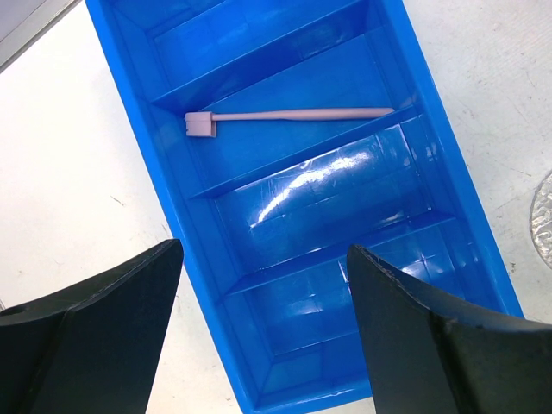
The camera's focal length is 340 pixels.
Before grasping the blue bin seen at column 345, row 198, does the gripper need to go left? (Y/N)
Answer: N
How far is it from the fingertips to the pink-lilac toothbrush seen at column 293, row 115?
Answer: About 0.175 meters
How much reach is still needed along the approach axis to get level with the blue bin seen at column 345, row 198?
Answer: About 0.117 meters
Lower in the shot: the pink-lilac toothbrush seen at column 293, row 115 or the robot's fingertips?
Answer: The robot's fingertips
